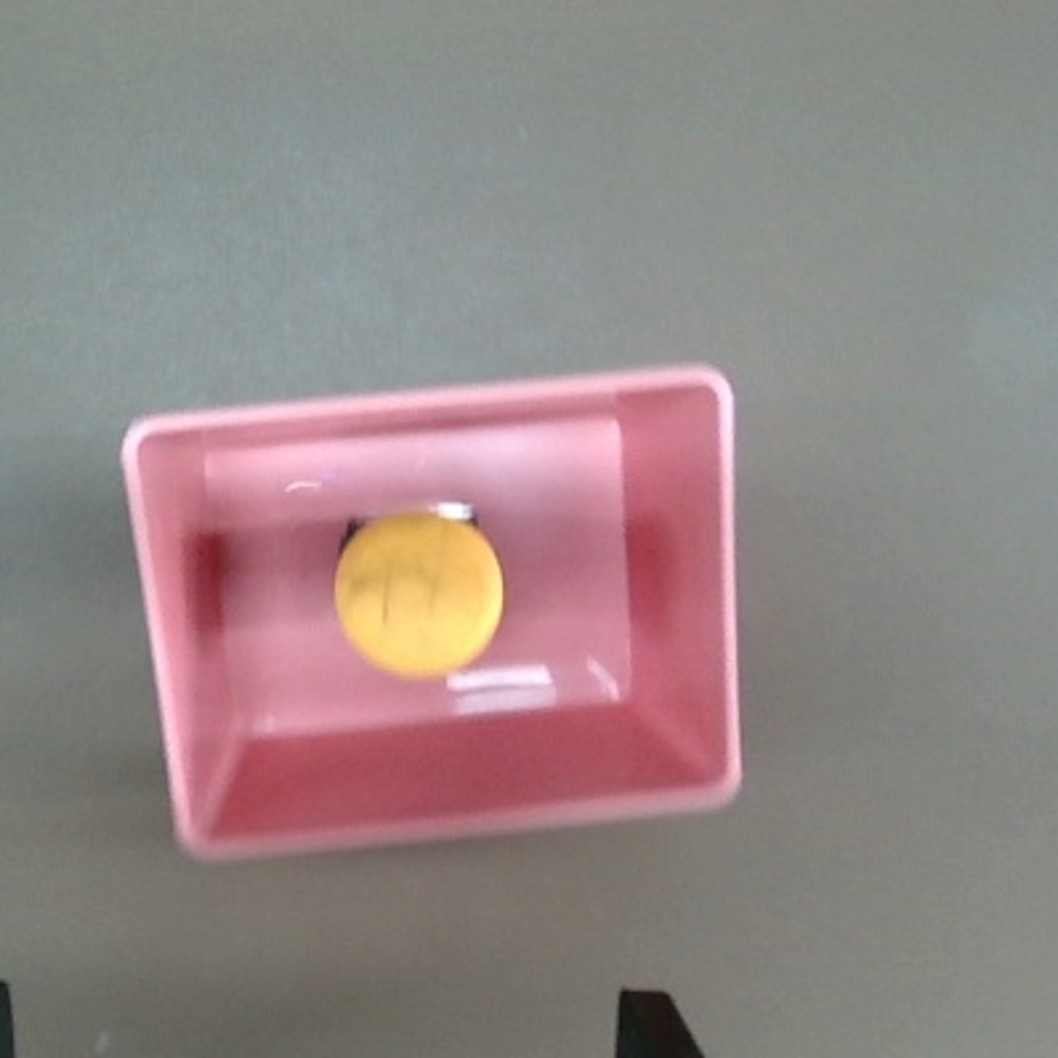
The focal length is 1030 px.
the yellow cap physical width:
38 mm
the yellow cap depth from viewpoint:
235 mm
